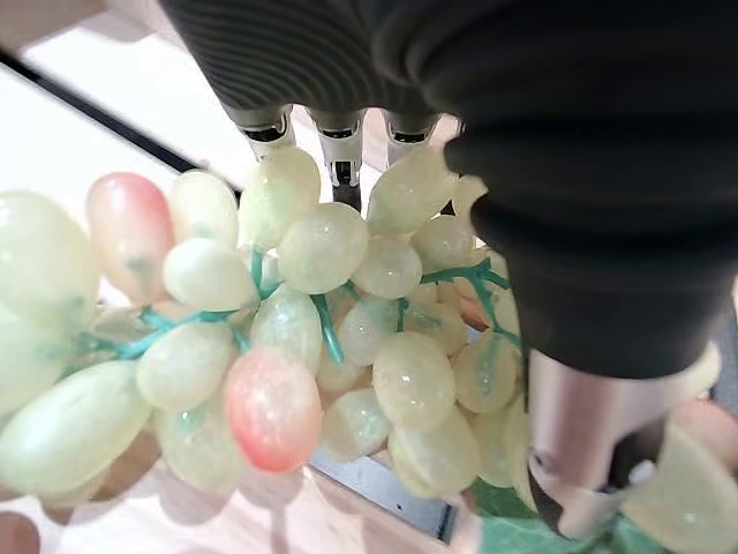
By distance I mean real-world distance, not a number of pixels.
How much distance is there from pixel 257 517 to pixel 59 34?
245 millimetres

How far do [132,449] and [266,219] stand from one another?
8.1cm

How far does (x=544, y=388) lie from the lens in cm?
7.1

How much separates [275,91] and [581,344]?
79 millimetres

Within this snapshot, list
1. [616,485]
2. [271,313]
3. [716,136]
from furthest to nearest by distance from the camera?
[271,313] → [616,485] → [716,136]

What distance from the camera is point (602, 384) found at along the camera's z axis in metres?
0.064

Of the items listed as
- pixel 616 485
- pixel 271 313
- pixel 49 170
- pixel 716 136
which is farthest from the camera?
pixel 49 170

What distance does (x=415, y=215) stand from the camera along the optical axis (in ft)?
0.353

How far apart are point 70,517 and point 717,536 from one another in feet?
0.522

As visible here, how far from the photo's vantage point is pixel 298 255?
92mm

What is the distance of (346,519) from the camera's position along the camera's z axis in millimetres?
118

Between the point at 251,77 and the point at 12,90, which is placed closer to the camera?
the point at 251,77

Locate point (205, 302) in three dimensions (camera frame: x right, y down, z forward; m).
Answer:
(-0.043, 0.001, 0.092)

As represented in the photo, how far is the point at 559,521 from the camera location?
0.079 m

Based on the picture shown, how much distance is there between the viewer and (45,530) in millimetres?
98

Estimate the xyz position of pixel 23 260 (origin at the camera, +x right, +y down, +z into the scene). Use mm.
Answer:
(-77, -9, 79)

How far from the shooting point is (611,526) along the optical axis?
92mm

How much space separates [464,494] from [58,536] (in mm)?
112

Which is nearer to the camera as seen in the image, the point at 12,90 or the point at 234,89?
the point at 234,89

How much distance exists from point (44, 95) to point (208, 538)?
0.643 feet

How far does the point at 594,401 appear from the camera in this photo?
0.216 feet

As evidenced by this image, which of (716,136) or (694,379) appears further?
(694,379)

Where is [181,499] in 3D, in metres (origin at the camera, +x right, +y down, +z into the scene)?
(-0.058, 0.060, 0.109)
